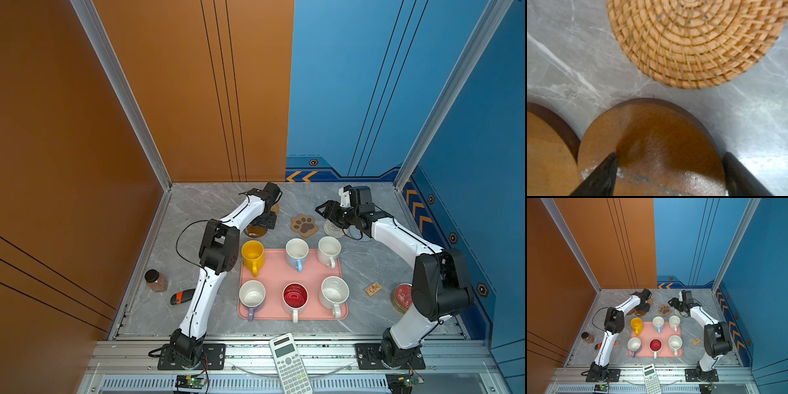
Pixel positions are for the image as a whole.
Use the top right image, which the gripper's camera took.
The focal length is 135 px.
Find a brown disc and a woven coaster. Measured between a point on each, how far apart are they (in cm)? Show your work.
Brown disc: at (659, 127), depth ≈ 8.8 cm
Woven coaster: at (699, 24), depth ≈ 8.0 cm
Offset in the image plane ≈ 6.4 cm
Depth offset = 8.8 − 8.0 = 0.8 cm
Straight-line distance = √(offset in the image plane² + depth offset²) = √(6.4² + 0.8²) = 6.4 cm
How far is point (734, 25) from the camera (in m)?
0.08
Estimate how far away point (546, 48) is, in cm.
10.5
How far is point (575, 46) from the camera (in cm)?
10.1
